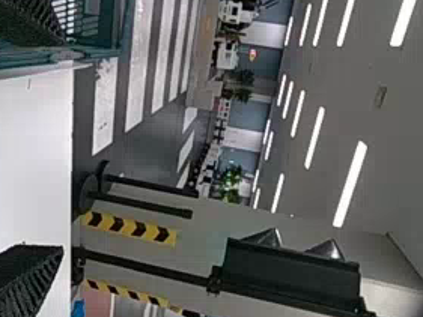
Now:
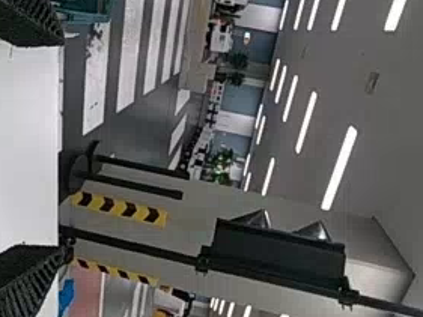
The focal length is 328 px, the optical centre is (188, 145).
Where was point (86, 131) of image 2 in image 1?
[96, 151]
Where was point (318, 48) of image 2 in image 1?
[324, 64]
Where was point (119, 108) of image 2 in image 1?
[128, 128]
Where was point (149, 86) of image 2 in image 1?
[157, 105]
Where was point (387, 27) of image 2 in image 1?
[393, 43]
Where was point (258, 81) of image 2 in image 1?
[265, 97]
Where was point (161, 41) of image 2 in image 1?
[169, 60]
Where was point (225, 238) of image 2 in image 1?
[235, 257]
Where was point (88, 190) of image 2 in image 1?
[97, 209]
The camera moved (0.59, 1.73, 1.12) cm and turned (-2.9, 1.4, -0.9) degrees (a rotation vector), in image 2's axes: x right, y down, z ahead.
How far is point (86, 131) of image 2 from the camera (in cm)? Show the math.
Match in image 1: (96, 151)
Lens distortion: small
With the camera's turn undone = (96, 151) rotated by (2.9, -1.4, 0.9) degrees = (87, 133)
Disparity in y = 133 − 131 = 2 px, too small to triangulate
Estimated depth ≈ 271.0 cm
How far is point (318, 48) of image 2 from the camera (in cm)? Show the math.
Match in image 1: (324, 64)
Lens distortion: small
With the camera's turn undone = (324, 64) rotated by (2.9, -1.4, 0.9) degrees = (318, 49)
Disparity in y = 49 − 48 = 1 px, too small to triangulate
Estimated depth ≈ 677.8 cm
